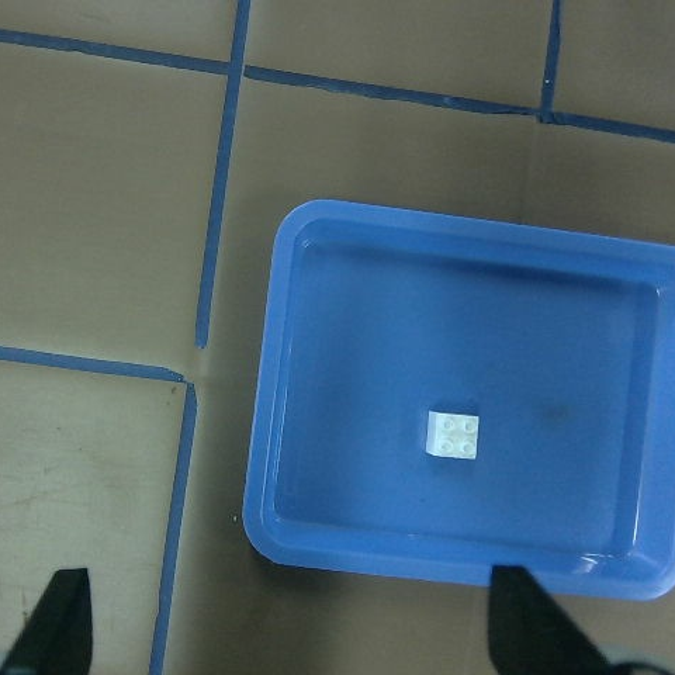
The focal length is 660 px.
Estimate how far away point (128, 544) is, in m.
0.48
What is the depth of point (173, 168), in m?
0.48
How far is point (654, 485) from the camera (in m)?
0.48
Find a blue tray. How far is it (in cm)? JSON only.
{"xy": [550, 333], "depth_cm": 49.7}
